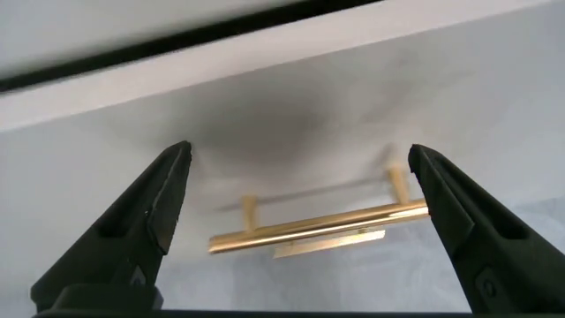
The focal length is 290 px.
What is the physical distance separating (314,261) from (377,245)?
0.443ft

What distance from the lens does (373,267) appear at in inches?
22.95

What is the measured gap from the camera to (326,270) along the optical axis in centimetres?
59.7

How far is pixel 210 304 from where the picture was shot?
59.8 centimetres

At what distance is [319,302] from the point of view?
22.70 inches

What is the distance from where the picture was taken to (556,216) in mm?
551

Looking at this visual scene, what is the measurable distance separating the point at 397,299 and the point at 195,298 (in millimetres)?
420

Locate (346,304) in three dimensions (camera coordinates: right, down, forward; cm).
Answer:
(13.6, 29.3, 56.4)

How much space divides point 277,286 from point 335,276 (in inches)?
4.86

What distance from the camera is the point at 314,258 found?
1.998 feet

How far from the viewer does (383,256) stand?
0.587 m

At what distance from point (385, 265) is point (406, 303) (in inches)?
3.00

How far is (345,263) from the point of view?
0.595 metres

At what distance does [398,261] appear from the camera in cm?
57.9

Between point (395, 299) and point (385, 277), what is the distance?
41mm

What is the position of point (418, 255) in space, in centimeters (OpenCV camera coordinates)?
(28.5, 20.2, 57.6)

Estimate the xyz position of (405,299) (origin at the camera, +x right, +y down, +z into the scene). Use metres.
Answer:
(0.248, 0.279, 0.552)

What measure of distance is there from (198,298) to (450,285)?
514mm
